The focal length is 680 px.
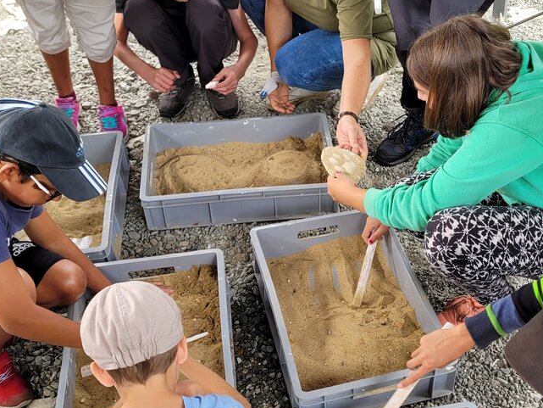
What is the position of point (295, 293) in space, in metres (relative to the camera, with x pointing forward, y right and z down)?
(2.37, 0.09, 0.31)

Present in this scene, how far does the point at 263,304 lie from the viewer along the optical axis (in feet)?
7.91

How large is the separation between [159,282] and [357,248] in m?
0.71

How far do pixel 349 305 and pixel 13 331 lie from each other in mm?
1044

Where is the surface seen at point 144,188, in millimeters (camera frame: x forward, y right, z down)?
(2648, -474, -55)

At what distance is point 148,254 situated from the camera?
267cm

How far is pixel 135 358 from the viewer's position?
1304 millimetres

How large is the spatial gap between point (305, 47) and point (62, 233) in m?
1.33

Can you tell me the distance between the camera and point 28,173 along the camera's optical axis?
1806mm

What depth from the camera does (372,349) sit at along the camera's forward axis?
2147 millimetres

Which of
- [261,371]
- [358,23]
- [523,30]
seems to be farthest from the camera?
[523,30]

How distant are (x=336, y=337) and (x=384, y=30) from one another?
1.47 meters

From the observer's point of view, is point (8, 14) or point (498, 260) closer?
point (498, 260)

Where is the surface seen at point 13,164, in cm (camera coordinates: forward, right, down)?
(178, -64, -10)

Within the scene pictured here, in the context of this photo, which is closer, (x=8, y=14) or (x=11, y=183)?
(x=11, y=183)

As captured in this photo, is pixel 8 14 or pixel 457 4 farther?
pixel 8 14

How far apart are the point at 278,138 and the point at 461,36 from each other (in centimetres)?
139

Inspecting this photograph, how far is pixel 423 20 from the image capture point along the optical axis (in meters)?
2.69

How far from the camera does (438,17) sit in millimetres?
2543

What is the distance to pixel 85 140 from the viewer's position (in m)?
2.91

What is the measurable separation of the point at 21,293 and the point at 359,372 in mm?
997

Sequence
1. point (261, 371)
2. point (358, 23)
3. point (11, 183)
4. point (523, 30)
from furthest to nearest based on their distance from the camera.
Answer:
point (523, 30), point (358, 23), point (261, 371), point (11, 183)

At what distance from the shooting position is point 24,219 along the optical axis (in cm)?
199
